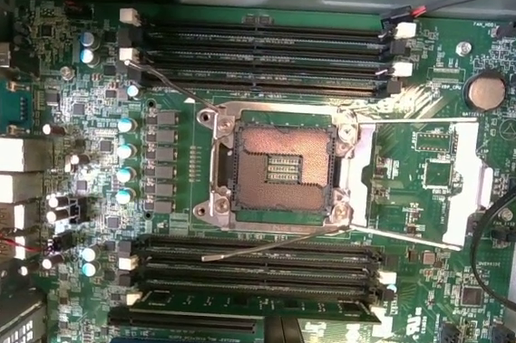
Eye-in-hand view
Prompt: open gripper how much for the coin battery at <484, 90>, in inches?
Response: 0.9

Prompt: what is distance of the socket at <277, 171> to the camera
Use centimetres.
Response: 21.3

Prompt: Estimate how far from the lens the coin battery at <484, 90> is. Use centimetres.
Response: 20.2

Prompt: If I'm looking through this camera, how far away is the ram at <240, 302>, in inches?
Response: 8.1

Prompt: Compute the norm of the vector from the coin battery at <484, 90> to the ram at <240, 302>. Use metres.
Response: 0.185

